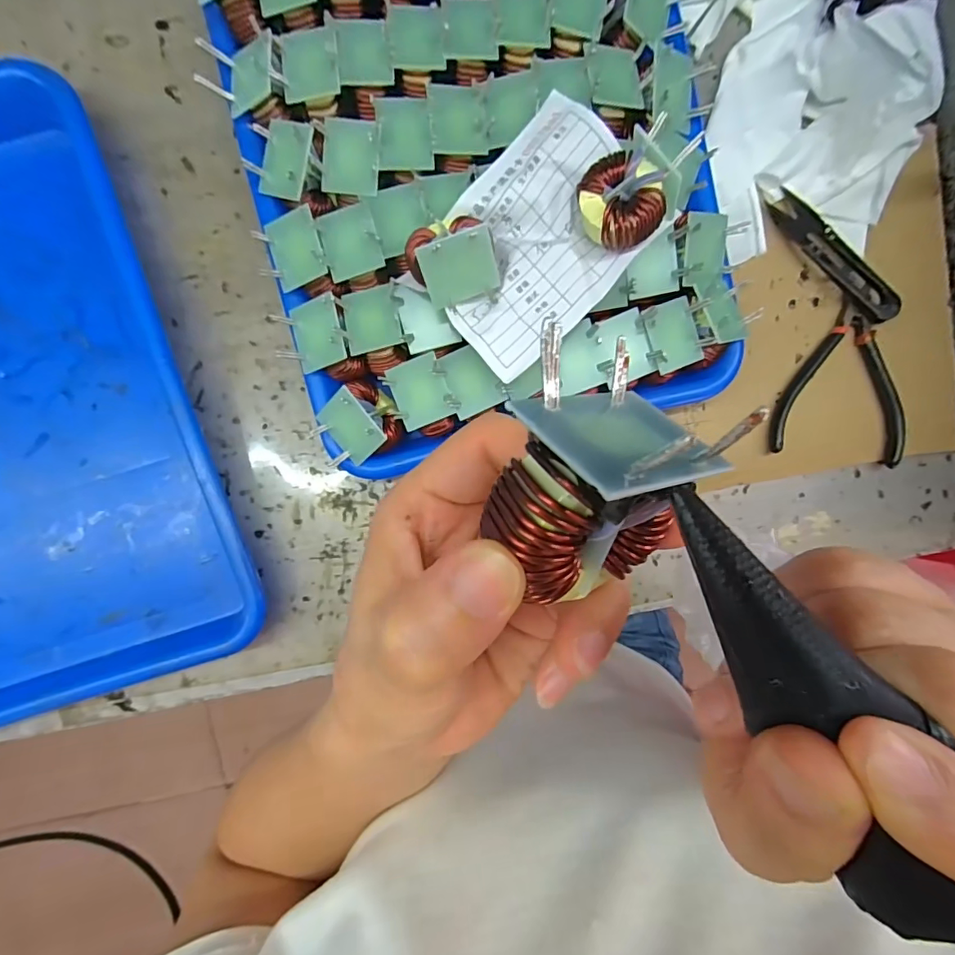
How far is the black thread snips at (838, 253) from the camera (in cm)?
31.1
